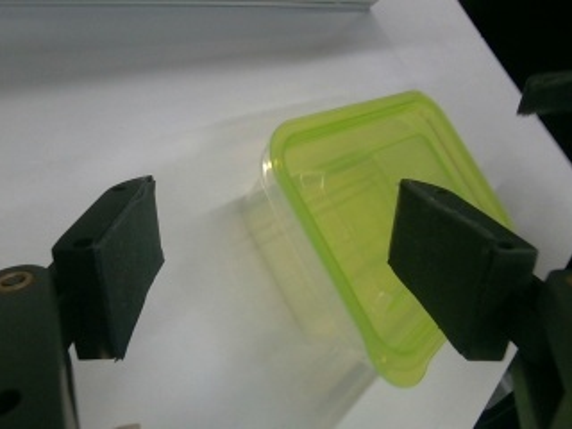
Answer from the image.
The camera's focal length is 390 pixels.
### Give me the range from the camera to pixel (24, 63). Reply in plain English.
Somewhere near 6.2 in.

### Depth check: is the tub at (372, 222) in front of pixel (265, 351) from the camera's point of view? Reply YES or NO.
NO

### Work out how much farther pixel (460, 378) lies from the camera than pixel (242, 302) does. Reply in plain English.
Pixel (460, 378) sits 2.7 in further back.

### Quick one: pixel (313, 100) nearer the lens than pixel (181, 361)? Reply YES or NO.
NO

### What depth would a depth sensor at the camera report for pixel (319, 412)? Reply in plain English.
That's 7.0 in.

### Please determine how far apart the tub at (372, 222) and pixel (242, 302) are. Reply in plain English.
About 4.3 in, straight-line.

